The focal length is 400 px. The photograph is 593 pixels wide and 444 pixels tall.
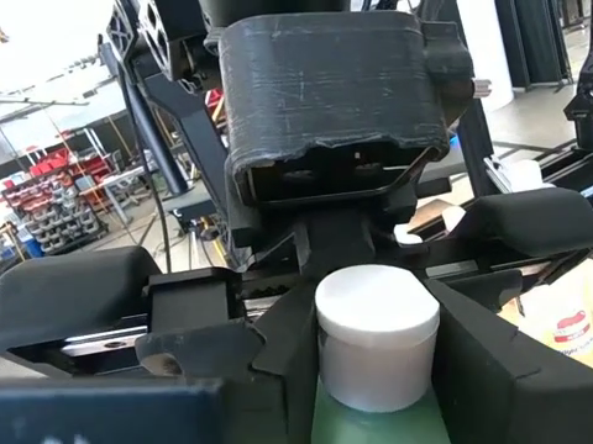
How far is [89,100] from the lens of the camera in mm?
4935

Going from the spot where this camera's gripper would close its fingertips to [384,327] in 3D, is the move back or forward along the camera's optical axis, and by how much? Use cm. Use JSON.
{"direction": "back", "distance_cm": 2.9}

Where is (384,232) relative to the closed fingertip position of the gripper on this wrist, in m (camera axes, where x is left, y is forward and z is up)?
(-0.009, 0.024, 0.017)

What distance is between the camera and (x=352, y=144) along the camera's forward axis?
0.081m

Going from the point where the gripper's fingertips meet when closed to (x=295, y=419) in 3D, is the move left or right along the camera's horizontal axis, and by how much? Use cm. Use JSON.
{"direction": "left", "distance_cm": 2.1}

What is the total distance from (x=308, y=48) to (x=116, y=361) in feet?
0.366

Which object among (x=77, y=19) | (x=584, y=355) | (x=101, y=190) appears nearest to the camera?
(x=584, y=355)

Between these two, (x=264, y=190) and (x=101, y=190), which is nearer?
(x=264, y=190)

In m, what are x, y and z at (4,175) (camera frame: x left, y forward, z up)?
(3.319, 4.875, 0.529)

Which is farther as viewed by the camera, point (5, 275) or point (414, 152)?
point (5, 275)

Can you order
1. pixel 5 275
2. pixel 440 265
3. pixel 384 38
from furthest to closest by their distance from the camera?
pixel 440 265, pixel 5 275, pixel 384 38

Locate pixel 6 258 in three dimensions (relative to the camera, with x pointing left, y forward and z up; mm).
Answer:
(2768, 4090, -351)

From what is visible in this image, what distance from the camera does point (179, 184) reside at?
1087 millimetres

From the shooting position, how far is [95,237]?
5353 millimetres

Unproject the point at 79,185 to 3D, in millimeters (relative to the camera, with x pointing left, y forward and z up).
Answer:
(2655, 5184, 449)

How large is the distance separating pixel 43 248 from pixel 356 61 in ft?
19.499

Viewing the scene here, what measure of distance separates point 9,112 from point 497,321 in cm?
579.1

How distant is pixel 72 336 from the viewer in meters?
0.106

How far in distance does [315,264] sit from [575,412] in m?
0.081

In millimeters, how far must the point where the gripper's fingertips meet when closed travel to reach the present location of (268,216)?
39

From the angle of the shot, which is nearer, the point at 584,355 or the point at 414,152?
the point at 414,152

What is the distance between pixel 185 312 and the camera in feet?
0.383

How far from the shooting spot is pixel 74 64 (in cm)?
481.1

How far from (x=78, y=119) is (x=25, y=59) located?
75.0cm

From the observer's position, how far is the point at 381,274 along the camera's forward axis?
9.9cm

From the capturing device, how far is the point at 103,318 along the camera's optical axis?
0.108 metres

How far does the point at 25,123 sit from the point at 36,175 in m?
0.592
